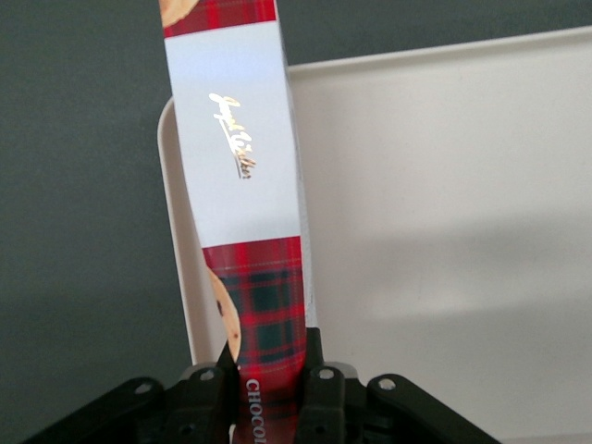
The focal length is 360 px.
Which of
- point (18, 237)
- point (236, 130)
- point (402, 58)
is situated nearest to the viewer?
point (236, 130)

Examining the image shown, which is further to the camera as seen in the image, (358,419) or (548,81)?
(548,81)

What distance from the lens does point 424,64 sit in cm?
21.0

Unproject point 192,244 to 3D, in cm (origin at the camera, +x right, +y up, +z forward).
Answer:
(-6.6, -1.1, 22.5)

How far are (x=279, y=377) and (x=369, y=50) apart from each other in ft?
0.61

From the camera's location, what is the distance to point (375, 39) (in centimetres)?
20.9

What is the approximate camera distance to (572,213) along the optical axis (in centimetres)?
21.8

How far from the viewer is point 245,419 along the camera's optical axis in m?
0.12

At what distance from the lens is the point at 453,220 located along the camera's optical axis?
0.721 ft

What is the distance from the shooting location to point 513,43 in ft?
0.68

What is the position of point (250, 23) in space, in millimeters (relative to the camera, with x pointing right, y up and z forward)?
(-13, 53, 93)

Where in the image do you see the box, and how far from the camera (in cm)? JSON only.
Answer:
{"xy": [242, 186], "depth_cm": 10.4}

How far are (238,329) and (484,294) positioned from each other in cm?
17.7

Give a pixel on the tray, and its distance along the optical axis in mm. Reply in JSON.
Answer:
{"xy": [445, 232], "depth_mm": 221}

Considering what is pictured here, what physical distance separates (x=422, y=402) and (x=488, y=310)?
0.505 feet

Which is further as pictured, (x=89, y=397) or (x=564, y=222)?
(x=89, y=397)

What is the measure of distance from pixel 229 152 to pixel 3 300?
230 mm

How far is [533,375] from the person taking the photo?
0.23m

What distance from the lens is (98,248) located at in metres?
0.23
